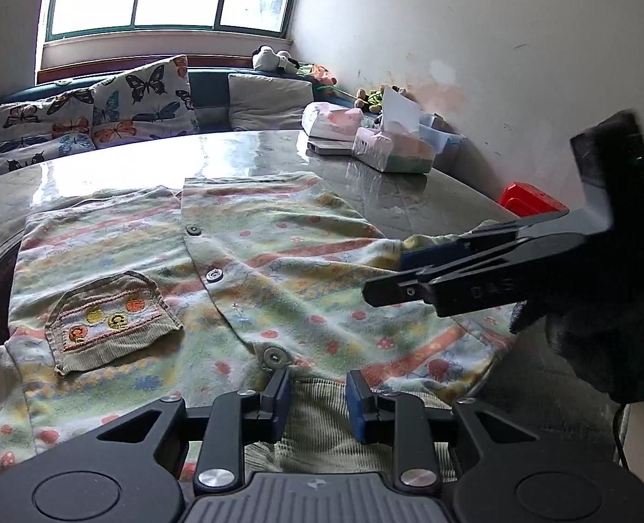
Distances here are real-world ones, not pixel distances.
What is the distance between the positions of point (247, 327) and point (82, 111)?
1.79m

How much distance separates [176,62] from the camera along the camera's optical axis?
5.134 ft

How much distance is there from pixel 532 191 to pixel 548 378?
1418 mm

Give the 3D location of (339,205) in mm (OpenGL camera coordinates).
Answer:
(19, 60, -366)

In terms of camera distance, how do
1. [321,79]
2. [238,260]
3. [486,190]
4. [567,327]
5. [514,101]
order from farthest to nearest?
[321,79] → [486,190] → [514,101] → [238,260] → [567,327]

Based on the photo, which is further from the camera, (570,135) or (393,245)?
(570,135)

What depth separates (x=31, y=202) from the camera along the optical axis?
289 millimetres

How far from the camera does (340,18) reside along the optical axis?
2.22 metres

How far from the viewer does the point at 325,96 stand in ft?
7.55

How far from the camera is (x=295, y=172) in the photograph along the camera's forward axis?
1.523ft

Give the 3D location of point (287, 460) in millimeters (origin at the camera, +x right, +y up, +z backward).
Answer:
(-15, -87, -134)

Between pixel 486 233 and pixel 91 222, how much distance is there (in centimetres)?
34.5

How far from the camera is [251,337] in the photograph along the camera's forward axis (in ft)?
0.61

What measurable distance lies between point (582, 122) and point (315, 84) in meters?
1.75

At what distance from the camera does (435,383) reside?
0.618ft

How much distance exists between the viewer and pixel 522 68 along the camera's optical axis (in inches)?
55.24

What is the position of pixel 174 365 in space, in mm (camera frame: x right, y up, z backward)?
(-80, -55, -169)

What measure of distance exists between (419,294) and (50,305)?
0.798ft

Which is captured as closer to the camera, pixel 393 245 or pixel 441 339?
pixel 441 339

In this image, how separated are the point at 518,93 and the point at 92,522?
2044 millimetres

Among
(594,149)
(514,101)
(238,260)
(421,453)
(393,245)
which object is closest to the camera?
(421,453)

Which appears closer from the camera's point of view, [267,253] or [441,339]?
[441,339]

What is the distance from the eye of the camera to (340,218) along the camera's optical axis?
0.33 m
